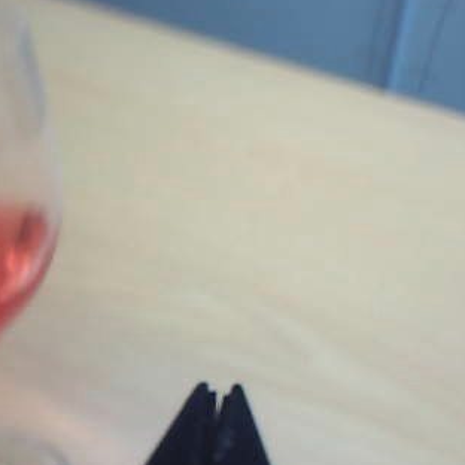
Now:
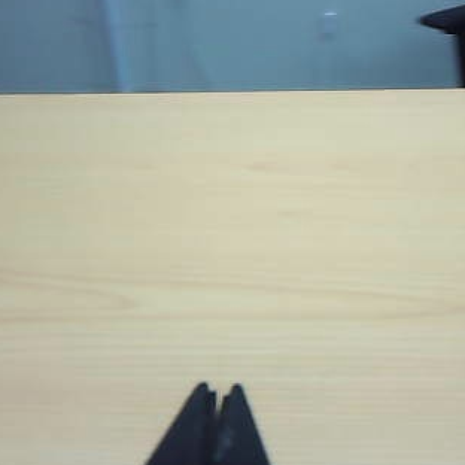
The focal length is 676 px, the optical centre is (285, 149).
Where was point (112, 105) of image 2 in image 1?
[456, 131]
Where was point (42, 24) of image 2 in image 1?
out of view
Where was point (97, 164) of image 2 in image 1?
[446, 211]
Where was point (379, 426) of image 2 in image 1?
out of view
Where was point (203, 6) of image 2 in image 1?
out of view
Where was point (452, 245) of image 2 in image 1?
out of view
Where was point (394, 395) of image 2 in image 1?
out of view
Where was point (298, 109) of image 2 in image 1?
out of view
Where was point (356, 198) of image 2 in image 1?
out of view
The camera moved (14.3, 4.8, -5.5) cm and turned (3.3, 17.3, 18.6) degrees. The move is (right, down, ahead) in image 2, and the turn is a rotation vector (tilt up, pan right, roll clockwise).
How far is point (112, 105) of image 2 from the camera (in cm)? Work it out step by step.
Match in image 1: (456, 131)
Lens distortion: small
Corrected for the turn = (456, 131) rotated by (-3.3, -17.3, -18.6) degrees = (244, 150)
Shift in x = 244 - 112 = 132 px
Pixels from centre = 244 - 285 = -41 px
Depth = (focal length * move right - pixels from centre * move ahead) / shift = (676 * 14.3 - (-41) * (-5.5)) / 132 = (9666.8 - 225.5) / 132 = 9441.3 / 132 = 71.5 cm
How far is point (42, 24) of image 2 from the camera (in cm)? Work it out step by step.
Match in image 1: out of view, so can't triangulate
Estimated depth ≈ 207.6 cm
